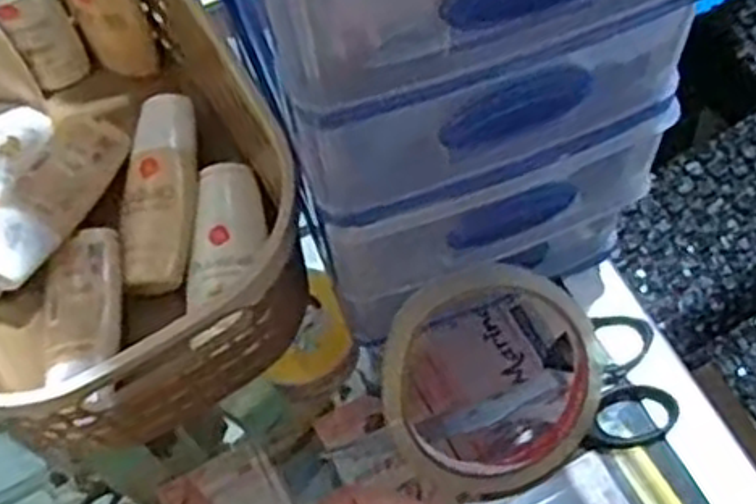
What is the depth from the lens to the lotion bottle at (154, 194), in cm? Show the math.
Edge pixels: (173, 93), (145, 296)
Actual size parallel to the image plane ≈ 9.5 cm
Apparent size = √((173 - 145)² + (296 - 93)²) = 205 px
Focal length ≈ 940 px
Distance = focal length · actual size / apparent size = 940 · 9.5 / 205 = 43.6 cm
